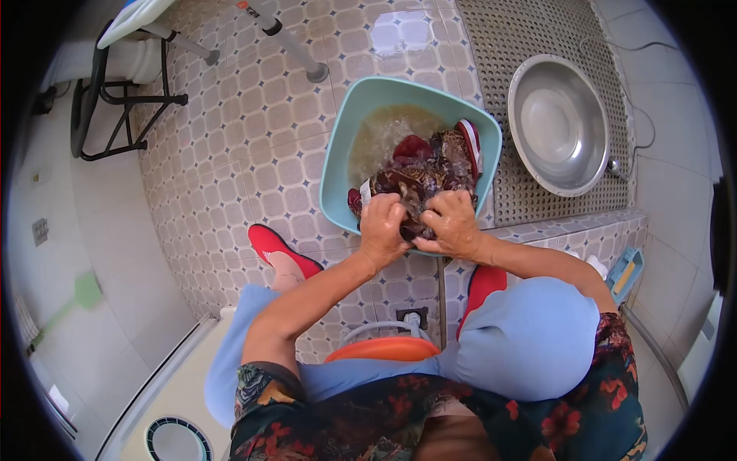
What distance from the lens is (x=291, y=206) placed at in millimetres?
606

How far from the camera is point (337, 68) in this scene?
458 mm

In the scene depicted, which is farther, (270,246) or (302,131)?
(270,246)

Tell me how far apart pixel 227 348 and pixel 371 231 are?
1.053 feet

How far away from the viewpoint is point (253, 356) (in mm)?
254

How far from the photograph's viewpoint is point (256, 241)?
0.617 meters

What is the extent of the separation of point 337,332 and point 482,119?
0.732m

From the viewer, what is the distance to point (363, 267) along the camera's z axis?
15.99 inches

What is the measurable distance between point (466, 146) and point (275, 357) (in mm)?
476

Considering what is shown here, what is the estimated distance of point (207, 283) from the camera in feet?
2.477

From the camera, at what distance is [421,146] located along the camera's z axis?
0.471 m

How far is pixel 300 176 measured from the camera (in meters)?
0.573

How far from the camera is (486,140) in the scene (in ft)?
1.297

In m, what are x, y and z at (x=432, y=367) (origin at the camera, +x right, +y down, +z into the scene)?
(0.122, 0.252, 0.390)

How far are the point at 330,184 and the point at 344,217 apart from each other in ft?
0.253

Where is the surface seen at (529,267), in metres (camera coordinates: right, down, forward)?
(0.250, 0.049, 0.304)

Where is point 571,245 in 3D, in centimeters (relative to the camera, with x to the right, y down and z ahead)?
(50.4, 2.3, 42.2)

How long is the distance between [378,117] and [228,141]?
43.2 centimetres

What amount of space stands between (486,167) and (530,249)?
0.615 feet
